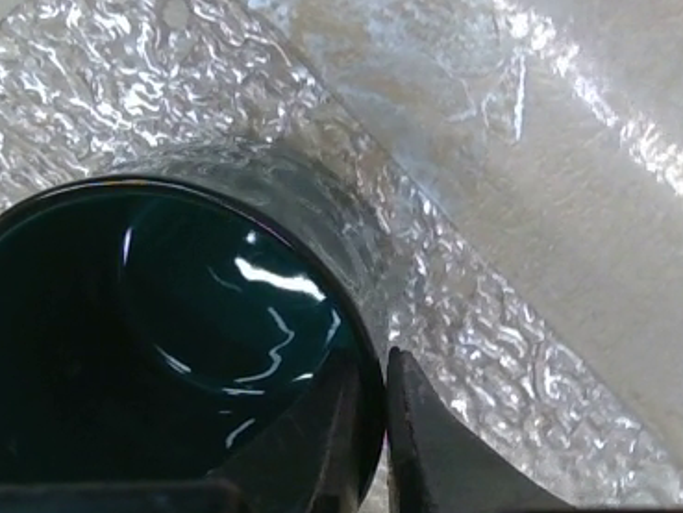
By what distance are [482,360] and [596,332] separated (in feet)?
0.118

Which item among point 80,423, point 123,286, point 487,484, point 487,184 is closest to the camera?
point 487,484

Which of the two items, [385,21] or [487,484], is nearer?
[487,484]

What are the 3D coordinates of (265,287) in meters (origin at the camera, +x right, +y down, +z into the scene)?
(-0.020, 0.009, 0.198)

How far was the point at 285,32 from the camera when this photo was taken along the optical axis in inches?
7.99

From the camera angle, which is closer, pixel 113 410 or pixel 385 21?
pixel 113 410

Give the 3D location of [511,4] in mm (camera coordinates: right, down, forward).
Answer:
(46, -68, 195)

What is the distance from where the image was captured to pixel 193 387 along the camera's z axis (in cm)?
19.3

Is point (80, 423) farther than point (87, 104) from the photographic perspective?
No

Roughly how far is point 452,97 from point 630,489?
5.48 inches

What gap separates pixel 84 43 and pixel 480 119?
0.370 feet

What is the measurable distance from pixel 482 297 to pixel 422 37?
0.077 meters

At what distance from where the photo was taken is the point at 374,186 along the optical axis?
0.212 metres

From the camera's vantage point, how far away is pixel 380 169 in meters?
0.211

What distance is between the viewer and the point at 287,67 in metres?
0.205

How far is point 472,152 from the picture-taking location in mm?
207

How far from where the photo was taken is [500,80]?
20.0cm

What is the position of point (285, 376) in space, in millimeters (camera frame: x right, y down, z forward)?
(-15, 33, 199)

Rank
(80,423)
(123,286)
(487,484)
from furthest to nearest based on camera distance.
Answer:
(123,286) → (80,423) → (487,484)

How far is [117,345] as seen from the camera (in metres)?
0.185

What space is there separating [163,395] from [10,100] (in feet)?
0.324

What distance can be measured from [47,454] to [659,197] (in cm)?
17.2

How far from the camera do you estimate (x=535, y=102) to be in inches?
7.92
